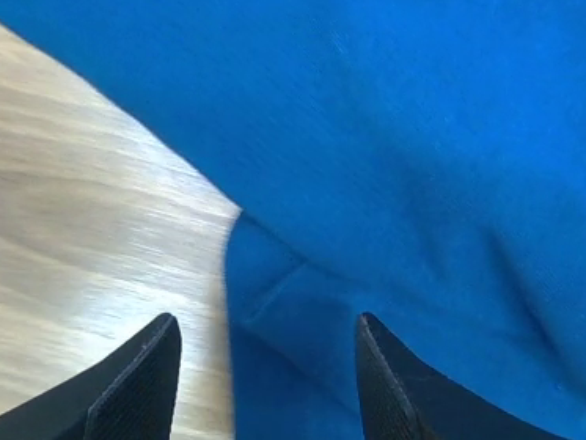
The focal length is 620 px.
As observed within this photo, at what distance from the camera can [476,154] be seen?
135 mm

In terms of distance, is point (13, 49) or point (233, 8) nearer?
point (233, 8)

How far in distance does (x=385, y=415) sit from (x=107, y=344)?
0.101 m

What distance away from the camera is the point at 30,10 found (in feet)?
0.561

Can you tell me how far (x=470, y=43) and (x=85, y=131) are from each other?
105 millimetres

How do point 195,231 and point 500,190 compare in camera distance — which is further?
point 195,231

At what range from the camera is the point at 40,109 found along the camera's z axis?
174mm

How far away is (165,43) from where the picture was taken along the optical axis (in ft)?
0.528

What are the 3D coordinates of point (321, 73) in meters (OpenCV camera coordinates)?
(0.007, -0.034, 0.147)

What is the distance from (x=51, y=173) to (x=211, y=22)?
6.3 centimetres

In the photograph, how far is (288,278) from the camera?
0.543 ft

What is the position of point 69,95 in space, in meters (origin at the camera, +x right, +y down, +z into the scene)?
(-0.062, -0.035, 0.173)

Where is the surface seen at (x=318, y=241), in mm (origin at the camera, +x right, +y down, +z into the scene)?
(6, 5, 158)

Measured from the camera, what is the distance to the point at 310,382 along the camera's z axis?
0.170m

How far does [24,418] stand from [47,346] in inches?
3.84

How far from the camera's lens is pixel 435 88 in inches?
5.37

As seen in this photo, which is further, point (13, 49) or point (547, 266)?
point (13, 49)

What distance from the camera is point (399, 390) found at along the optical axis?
9.5 cm

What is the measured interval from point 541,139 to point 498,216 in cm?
1.9

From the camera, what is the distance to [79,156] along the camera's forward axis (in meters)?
0.174

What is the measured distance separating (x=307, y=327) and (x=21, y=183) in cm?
9.1
